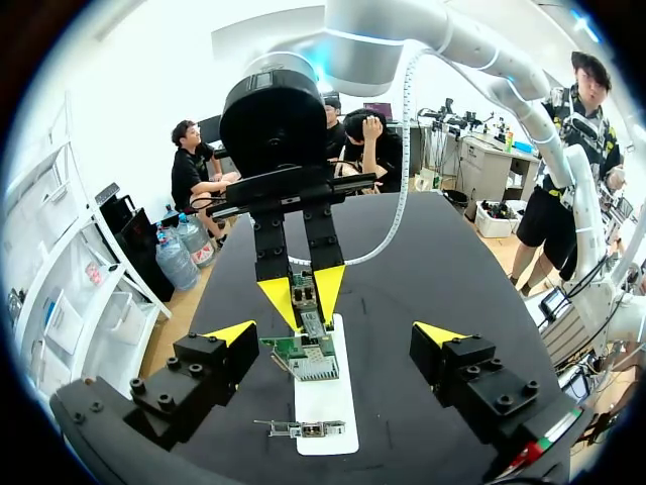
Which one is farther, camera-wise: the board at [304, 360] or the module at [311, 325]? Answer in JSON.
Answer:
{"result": "board"}
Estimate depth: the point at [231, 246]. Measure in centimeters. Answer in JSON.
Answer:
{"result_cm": 53.1}
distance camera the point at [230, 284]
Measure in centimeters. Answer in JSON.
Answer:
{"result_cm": 42.3}
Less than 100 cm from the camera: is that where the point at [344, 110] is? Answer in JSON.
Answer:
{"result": false}
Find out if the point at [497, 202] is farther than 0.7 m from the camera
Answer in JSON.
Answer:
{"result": true}
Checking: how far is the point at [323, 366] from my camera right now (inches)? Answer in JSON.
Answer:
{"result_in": 8.5}
